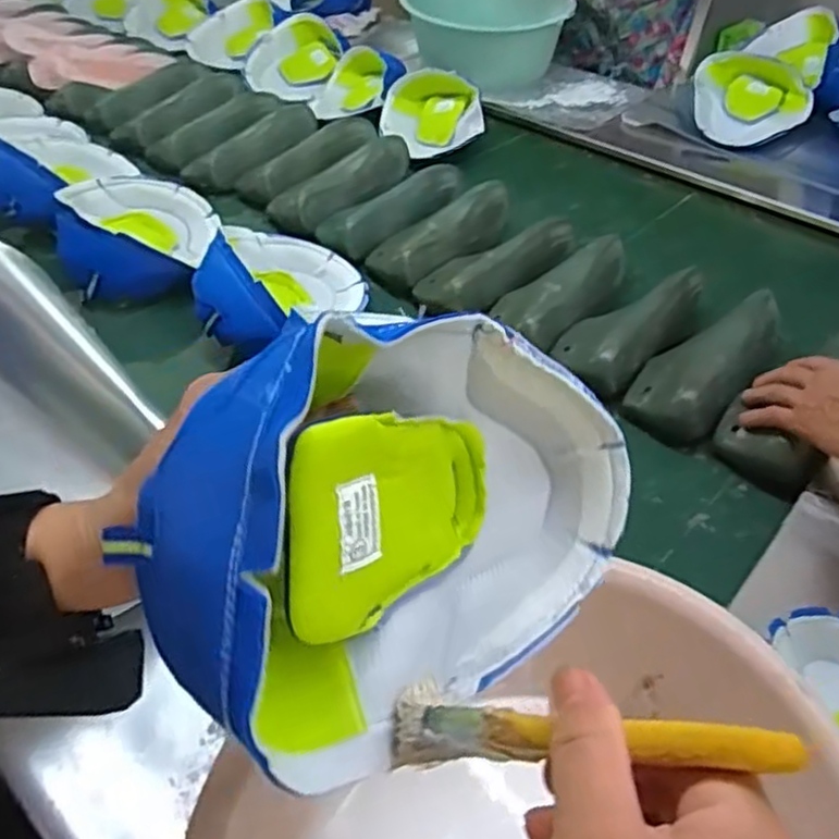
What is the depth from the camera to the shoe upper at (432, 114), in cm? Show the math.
Edges: (379, 119), (484, 119)
Actual size across the view: about 16.6 cm
Size in pixels = 484 - 379 = 105 px
Focal length: about 770 px
Depth = focal length * actual size / size in pixels = 770 * 16.6 / 105 = 121.7 cm
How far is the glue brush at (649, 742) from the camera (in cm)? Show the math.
Edges: (390, 726), (794, 734)
Actual size across the view: about 13.8 cm
Size in pixels = sqrt((794 - 390)^2 + (734 - 726)^2) = 404 px
Depth = focal length * actual size / size in pixels = 770 * 13.8 / 404 = 26.3 cm
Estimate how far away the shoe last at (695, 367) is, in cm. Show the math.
Edges: (771, 292), (648, 433)
Actual size across the view: about 19.3 cm
Size in pixels = sqrt((771 - 648)^2 + (433 - 292)^2) = 187 px
Depth = focal length * actual size / size in pixels = 770 * 19.3 / 187 = 79.5 cm
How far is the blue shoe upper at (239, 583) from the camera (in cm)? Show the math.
Edges: (177, 682), (563, 368)
Actual size across the view: about 21.0 cm
Size in pixels = sqrt((563 - 177)^2 + (682 - 368)^2) = 498 px
Depth = focal length * actual size / size in pixels = 770 * 21.0 / 498 = 32.5 cm
